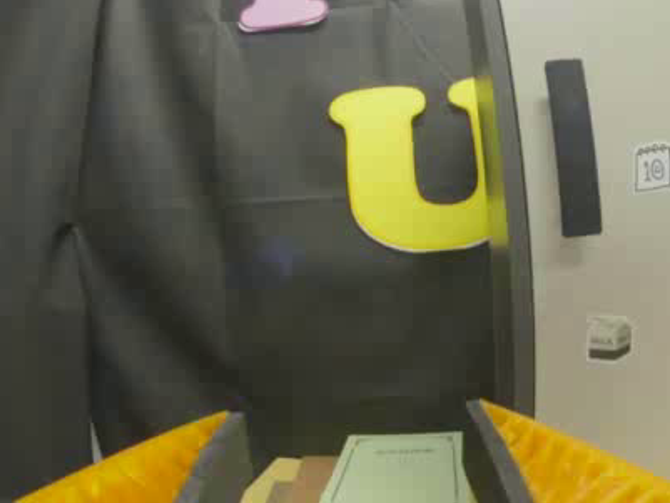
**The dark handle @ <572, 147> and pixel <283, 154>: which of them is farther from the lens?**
pixel <283, 154>

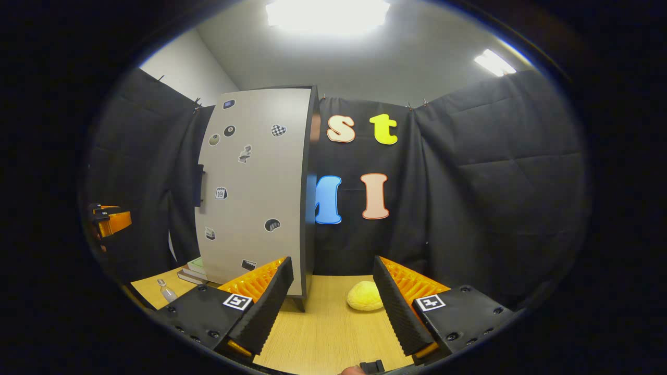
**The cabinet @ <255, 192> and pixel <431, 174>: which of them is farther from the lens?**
pixel <431, 174>

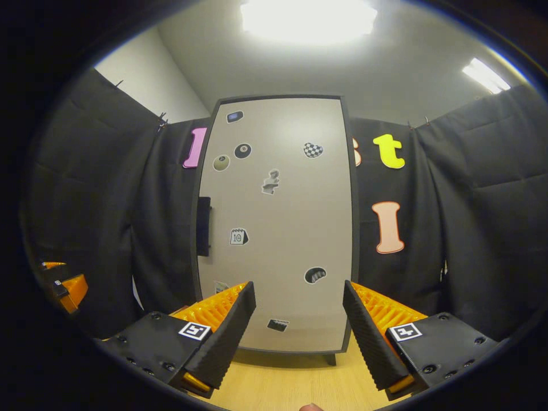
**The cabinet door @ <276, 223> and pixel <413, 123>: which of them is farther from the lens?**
pixel <413, 123>

